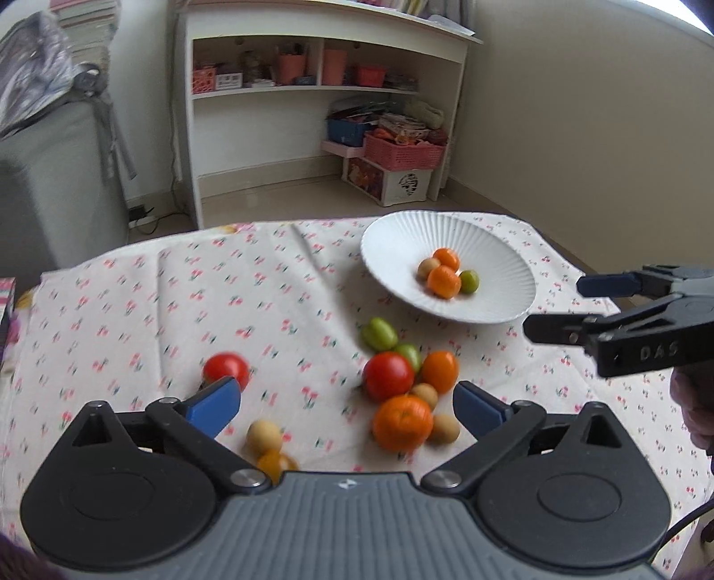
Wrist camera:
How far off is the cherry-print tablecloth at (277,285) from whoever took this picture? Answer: Approximately 35.5 centimetres.
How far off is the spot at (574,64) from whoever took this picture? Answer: Approximately 68.7 centimetres.
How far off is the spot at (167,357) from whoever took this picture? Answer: Approximately 27.0 centimetres.
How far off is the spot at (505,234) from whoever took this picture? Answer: Approximately 50.6 centimetres.
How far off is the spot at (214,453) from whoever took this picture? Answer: Approximately 6.8 centimetres.
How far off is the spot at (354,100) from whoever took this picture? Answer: Approximately 125.7 centimetres.
